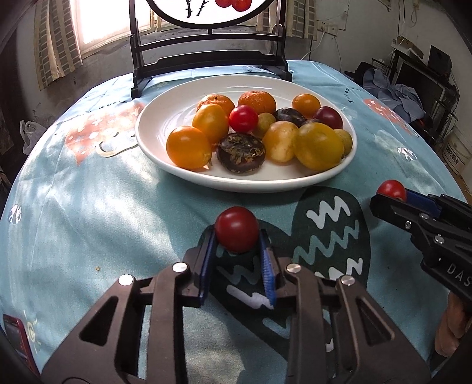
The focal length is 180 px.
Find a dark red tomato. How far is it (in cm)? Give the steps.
Pixel: (237, 233)
Edge pixels: (229, 207), (245, 252)
Apparent size = sqrt((245 - 229)^2 + (252 - 207)^2) = 48 px
Physical size: about 3.1 cm
Depth = focal length * physical size / apparent size = 180 * 3.1 / 48 = 11.6 cm
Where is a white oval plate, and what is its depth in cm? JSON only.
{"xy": [165, 118], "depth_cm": 20.9}
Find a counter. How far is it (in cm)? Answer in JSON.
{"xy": [88, 207], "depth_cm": 13.2}
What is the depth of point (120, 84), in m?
0.385
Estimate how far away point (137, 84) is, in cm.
29.8
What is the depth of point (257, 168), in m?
0.150
